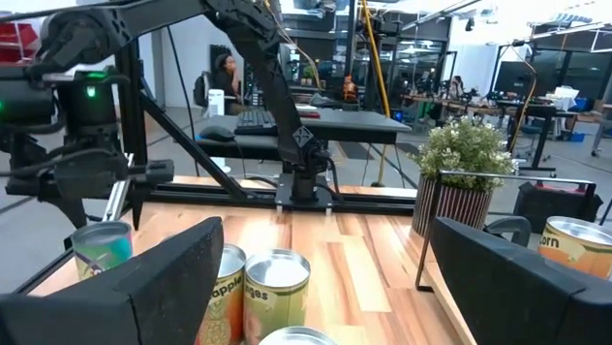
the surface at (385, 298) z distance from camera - 17.1 inches
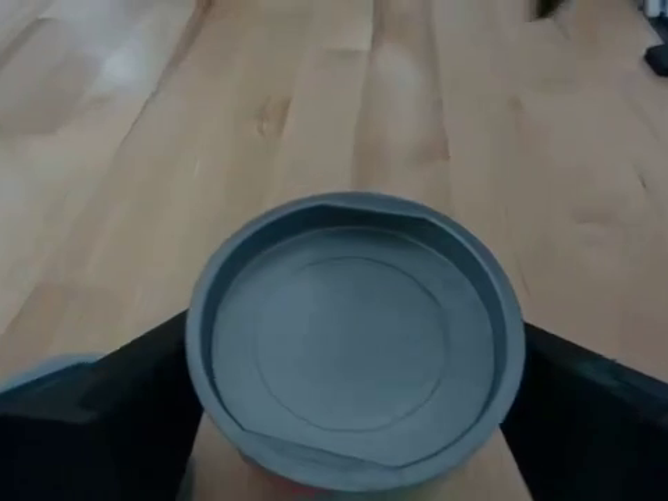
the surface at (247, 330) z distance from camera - 3.5 inches
